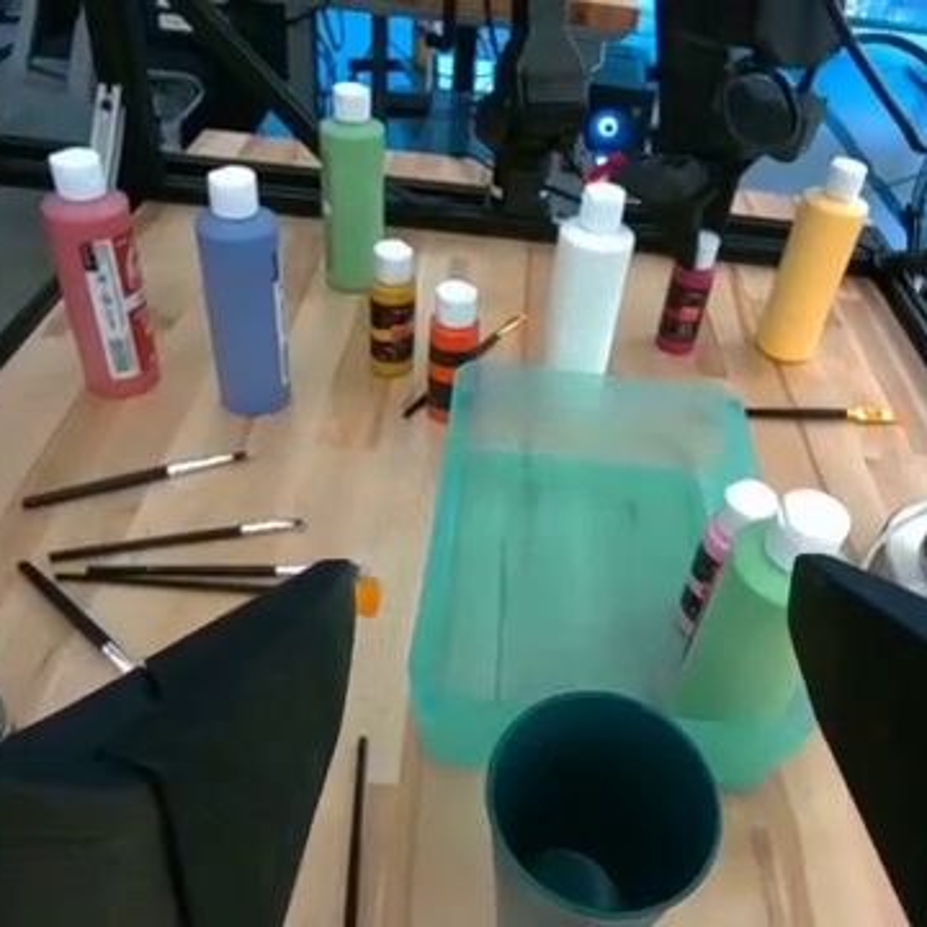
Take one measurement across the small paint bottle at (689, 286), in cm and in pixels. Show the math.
Physical size ~ 10.6 cm
Edges: (671, 354), (705, 230)
Size in the image = sqrt((705 - 671)**2 + (354 - 230)**2) = 129 px
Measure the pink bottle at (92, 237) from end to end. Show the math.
Physical size ~ 16.3 cm
Edges: (72, 150), (130, 396)
Size in the image = sqrt((130 - 72)**2 + (396 - 150)**2) = 253 px
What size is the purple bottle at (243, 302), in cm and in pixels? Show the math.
Physical size ~ 16.5 cm
Edges: (231, 167), (253, 413)
Size in the image = sqrt((253 - 231)**2 + (413 - 167)**2) = 247 px
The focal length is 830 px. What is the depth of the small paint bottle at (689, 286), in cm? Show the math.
Depth = focal length * physical size / size in the image = 830 * 10.6 / 129 = 68.2 cm
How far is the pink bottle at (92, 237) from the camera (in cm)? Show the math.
Depth = focal length * physical size / size in the image = 830 * 16.3 / 253 = 53.5 cm
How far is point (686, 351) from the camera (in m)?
0.699
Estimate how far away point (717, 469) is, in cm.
56.7
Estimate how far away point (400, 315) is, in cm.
59.4
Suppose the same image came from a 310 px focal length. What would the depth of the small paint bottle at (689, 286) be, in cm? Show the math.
Depth = focal length * physical size / size in the image = 310 * 10.6 / 129 = 25.5 cm
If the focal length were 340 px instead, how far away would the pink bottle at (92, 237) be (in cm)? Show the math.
Depth = focal length * physical size / size in the image = 340 * 16.3 / 253 = 21.9 cm
